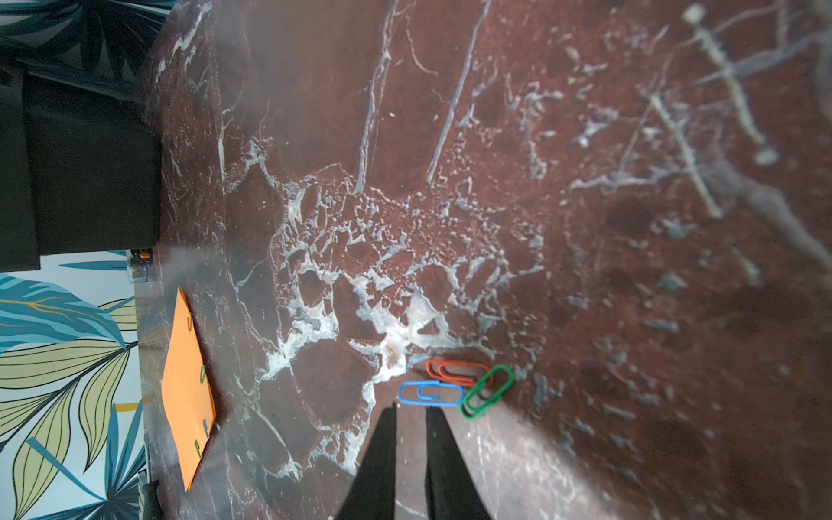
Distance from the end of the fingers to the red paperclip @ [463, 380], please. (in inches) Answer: The distance from the fingertips to the red paperclip @ [463, 380] is 1.0 in.
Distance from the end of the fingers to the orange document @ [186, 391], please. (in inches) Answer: The distance from the fingertips to the orange document @ [186, 391] is 14.9 in.
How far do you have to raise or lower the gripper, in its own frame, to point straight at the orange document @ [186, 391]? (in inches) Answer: In the end effector's frame, the vertical correction needed to align with the orange document @ [186, 391] is 7.9 in down.
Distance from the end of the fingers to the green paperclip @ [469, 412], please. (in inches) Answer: The distance from the fingertips to the green paperclip @ [469, 412] is 1.0 in.
